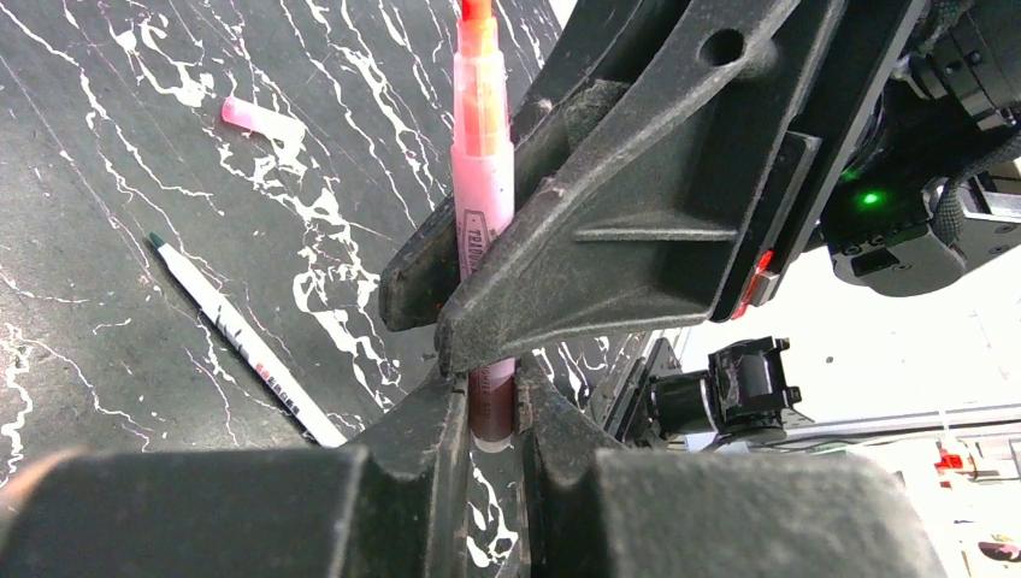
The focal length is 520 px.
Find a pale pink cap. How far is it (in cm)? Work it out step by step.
Location: (259, 118)
Edge pixels: (223, 106), (303, 138)
Span in pixels = √((303 - 223)² + (138 - 106)²) = 86 px
Actual span ≈ 4.3 cm
Depth = focal length × actual span / span in pixels = 520 × 4.3 / 86 = 26.0 cm
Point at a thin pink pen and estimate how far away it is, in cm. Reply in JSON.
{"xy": [483, 181], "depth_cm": 9.1}
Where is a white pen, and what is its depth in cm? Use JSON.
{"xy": [241, 342], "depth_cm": 22.6}
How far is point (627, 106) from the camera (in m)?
0.10
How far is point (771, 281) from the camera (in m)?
0.13
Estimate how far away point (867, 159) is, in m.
0.18
